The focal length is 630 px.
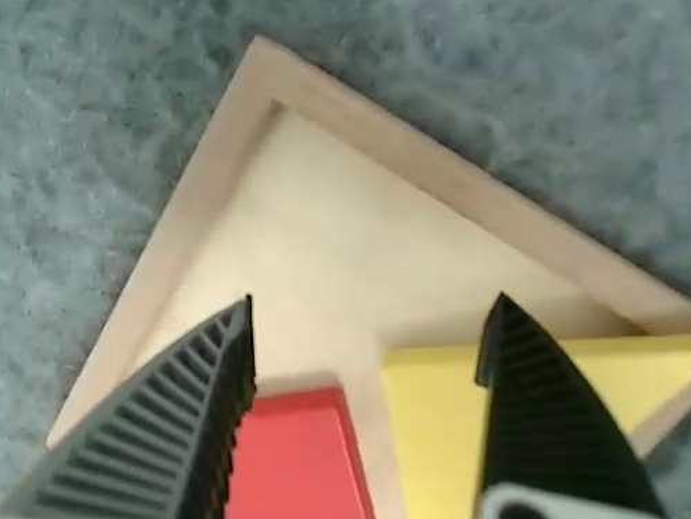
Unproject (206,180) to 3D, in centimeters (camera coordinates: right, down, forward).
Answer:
(-3.2, -1.9, 14.5)

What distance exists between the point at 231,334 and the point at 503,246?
0.225 ft

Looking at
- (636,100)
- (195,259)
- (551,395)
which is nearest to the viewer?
(551,395)

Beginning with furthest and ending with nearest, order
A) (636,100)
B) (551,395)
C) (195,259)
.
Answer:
1. (195,259)
2. (636,100)
3. (551,395)

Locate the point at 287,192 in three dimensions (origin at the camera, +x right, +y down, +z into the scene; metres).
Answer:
(-0.014, -0.016, 0.152)

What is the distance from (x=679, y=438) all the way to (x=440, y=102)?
3.86 inches

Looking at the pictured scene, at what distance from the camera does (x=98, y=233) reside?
16.3cm

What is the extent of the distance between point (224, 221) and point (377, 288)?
0.137ft

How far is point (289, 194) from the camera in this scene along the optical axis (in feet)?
0.498

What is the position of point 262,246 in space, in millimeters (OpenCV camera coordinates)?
(-21, -3, 157)

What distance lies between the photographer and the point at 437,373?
0.487 feet

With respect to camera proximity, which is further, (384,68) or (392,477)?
(392,477)

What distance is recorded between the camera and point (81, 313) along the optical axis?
6.72 inches

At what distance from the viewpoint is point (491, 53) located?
0.137 meters

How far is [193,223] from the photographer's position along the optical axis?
149 mm

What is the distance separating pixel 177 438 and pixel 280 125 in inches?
3.22

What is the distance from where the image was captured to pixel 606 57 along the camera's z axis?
13.4cm

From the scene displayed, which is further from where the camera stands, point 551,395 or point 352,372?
point 352,372

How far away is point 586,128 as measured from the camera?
0.455ft

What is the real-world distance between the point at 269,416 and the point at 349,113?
7.9 cm

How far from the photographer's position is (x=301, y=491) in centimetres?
16.5

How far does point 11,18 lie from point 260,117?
70 mm
